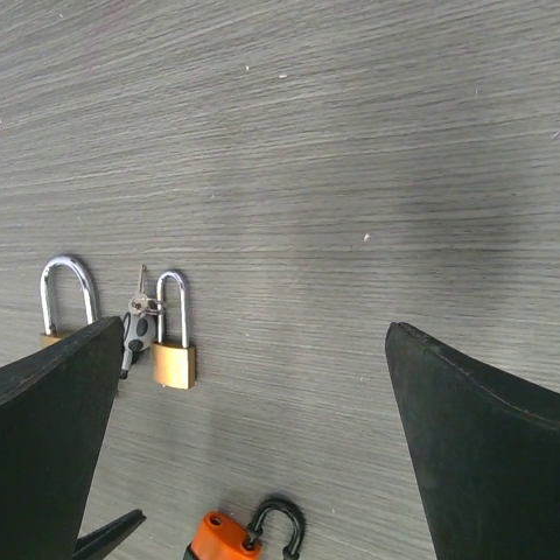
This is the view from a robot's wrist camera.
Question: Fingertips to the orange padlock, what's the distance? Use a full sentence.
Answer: Distance from the claw tips to the orange padlock is estimated at 19.7 centimetres.

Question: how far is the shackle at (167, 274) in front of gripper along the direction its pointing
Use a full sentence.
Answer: The approach depth from the fingertips to the shackle at (167, 274) is about 10.2 centimetres.

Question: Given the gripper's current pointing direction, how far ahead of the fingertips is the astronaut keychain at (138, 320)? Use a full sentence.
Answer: In the gripper's forward direction, the gap from the tips to the astronaut keychain at (138, 320) measures 8.0 centimetres.

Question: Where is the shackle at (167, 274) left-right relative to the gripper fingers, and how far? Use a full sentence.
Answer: The side-to-side move that centers the gripper on the shackle at (167, 274) is 5.6 centimetres left.

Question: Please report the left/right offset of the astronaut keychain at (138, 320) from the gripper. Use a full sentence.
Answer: Lining my fingers up with the astronaut keychain at (138, 320) takes a sideways move of 7.4 centimetres left.

